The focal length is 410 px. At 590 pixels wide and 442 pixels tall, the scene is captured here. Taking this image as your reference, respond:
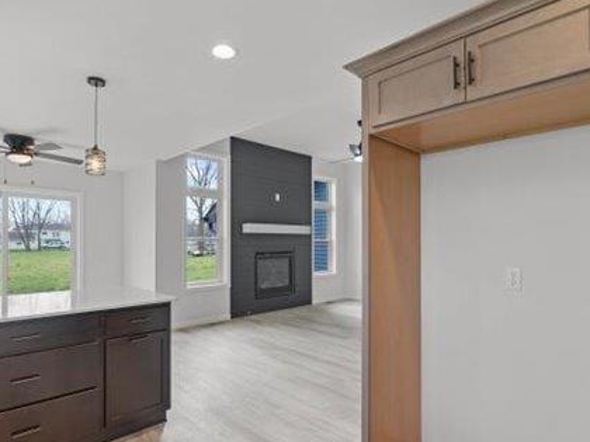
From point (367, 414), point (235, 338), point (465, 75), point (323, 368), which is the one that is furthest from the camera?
point (235, 338)

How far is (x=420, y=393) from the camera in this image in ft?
8.17

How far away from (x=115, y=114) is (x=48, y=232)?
9.58 ft

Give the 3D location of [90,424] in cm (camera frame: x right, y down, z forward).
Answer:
(-128, 128, 245)

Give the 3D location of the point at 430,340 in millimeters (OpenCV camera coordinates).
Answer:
(835, 743, 2477)

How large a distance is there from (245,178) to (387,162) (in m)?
4.99

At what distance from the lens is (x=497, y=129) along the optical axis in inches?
82.5

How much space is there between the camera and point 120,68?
114 inches

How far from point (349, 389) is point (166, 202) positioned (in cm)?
381

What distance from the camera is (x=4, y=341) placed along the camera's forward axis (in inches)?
84.7

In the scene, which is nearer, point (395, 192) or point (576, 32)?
point (576, 32)

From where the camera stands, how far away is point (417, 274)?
8.17 feet

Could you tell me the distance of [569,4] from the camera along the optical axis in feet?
4.86

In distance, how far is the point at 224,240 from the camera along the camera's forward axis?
266 inches

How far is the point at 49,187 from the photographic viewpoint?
18.7 ft

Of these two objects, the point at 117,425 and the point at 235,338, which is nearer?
the point at 117,425

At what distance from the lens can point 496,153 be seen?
2.25 m

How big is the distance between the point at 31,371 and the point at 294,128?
480 centimetres

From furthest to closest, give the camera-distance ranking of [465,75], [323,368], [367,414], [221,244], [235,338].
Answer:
[221,244]
[235,338]
[323,368]
[367,414]
[465,75]

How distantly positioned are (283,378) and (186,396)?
3.09ft

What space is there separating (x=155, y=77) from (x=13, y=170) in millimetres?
3582

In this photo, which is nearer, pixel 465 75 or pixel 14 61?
pixel 465 75

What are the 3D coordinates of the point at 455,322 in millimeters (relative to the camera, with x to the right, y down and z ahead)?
(948, 603, 2378)
